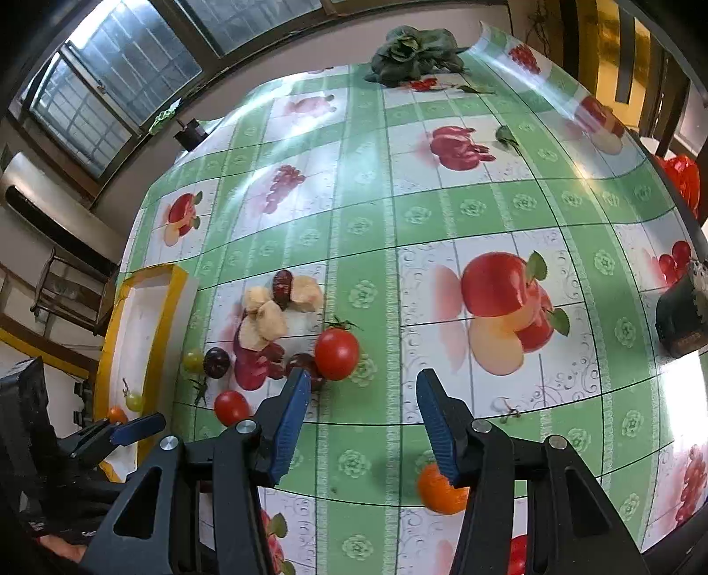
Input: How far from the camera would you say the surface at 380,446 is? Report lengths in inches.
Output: 6.4 in.
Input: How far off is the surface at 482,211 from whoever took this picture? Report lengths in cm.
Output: 20.6 cm.
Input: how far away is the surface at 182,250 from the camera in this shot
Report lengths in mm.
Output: 333 mm.
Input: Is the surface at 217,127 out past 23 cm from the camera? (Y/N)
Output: Y.
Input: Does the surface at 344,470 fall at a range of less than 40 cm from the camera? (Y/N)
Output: Y.
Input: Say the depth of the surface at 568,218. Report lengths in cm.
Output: 17.5 cm.
